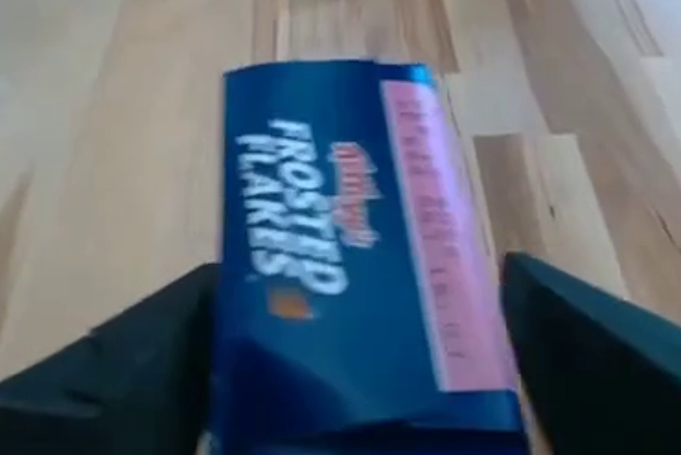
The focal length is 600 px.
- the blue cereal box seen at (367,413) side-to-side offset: Left 0.4 centimetres.
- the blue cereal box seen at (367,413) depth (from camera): 7.1 centimetres.
